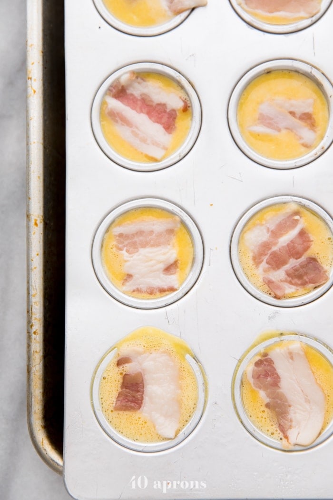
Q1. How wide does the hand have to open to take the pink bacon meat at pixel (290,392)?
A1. 3.5 cm

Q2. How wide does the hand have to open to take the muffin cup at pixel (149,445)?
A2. 7.0 cm

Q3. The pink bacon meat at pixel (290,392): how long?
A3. 6.3 cm

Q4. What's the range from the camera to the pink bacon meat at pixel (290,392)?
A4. 40.0 cm

